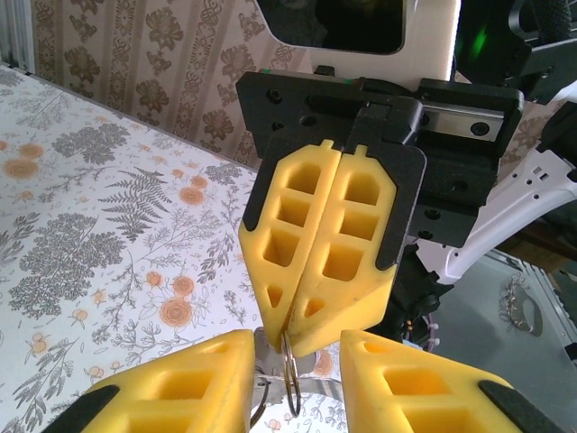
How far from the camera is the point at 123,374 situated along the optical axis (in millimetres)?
69

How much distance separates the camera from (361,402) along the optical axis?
0.069 meters

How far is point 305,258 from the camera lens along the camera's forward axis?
0.344 feet

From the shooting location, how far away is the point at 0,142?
508 millimetres

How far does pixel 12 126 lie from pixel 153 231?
28.0 centimetres

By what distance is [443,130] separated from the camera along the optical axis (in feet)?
0.417

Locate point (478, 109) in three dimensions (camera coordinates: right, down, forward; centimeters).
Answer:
(6.4, -3.7, 11.9)

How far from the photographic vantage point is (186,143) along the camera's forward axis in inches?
26.86

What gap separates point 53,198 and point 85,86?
0.352 m

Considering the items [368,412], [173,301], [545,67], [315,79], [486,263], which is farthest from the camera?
[486,263]

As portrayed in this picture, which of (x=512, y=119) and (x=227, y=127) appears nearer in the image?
(x=512, y=119)

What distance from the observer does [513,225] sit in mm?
412

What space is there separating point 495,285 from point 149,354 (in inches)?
29.03

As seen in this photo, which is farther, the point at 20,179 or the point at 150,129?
the point at 150,129

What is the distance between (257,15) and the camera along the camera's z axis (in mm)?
594

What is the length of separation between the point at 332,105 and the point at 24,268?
438 millimetres

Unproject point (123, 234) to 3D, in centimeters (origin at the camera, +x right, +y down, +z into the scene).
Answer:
(-23.4, 2.4, 48.9)
